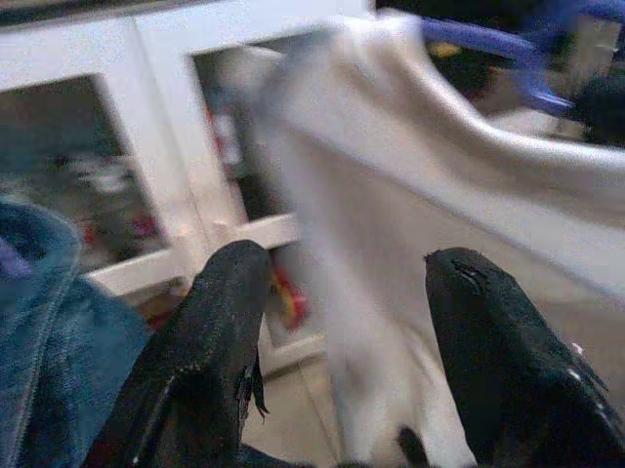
(1) Measure the straight-line distance from the point at <187, 142> to the point at <476, 285>.
[1] 920 millimeters
[2] 608 millimeters
Solution: 2
(2) Measure the straight-line distance from the point at <204, 305> to the point at <242, 325>.
[1] 94 millimeters
[2] 44 millimeters
[3] 9 millimeters
[4] 20 millimeters
Solution: 3
(3) Measure the straight-line distance from the point at <209, 333> to the point at <186, 332>. Answer in millimetres. Roughly is fine.
Solution: 4 millimeters
(4) Let me know whether the point at <160, 350> is farther from the camera than 100 millimeters.
[1] Yes
[2] No
Solution: 2
(5) Is the point at <187, 142> nearer to the point the photo was taken from than the point at <204, 305>?
[1] Yes
[2] No
Solution: 2
(6) Looking at this photo, what's the depth of the point at <186, 332>?
[1] 65 millimeters
[2] 138 millimeters
Solution: 1
